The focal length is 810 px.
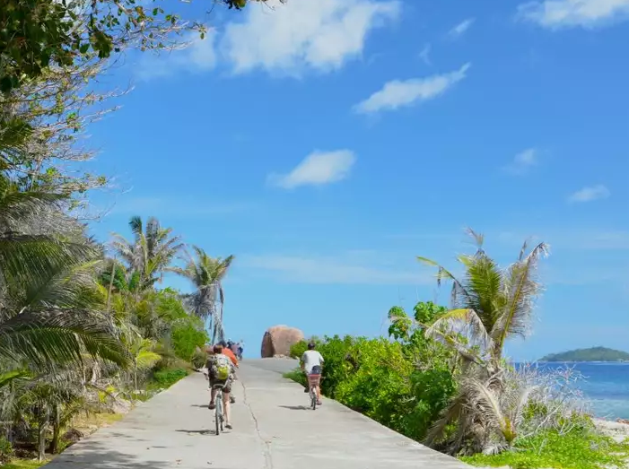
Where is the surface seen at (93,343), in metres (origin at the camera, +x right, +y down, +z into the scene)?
(-3.20, 1.57, 11.77)

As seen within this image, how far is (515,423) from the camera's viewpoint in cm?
1671

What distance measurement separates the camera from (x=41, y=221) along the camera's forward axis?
43.6ft

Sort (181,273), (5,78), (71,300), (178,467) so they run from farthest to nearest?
(181,273) → (71,300) → (178,467) → (5,78)

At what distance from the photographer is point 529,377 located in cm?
1796

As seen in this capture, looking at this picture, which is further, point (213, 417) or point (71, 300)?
point (213, 417)

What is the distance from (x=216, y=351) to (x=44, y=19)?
26.1 ft

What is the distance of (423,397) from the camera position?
61.6ft

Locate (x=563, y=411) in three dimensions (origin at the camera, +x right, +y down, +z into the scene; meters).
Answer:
(5.72, 4.05, 18.46)

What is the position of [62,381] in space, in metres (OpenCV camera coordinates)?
(-4.66, 2.72, 15.02)

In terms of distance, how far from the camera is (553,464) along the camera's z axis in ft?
44.7

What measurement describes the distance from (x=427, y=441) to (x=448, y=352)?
12.4 ft

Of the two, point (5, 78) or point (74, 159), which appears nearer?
point (5, 78)

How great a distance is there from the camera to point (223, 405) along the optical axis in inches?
632

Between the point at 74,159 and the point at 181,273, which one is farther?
the point at 181,273

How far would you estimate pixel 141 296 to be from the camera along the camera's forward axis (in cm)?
4124

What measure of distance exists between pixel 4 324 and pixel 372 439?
716 centimetres

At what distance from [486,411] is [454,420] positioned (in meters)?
1.37

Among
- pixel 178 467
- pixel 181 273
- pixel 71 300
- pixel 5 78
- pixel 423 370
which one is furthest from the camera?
pixel 181 273

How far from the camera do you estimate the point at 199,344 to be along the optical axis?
44.7m

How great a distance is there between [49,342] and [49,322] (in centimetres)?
30

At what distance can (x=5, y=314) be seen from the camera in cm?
1451

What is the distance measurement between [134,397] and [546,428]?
45.1 feet
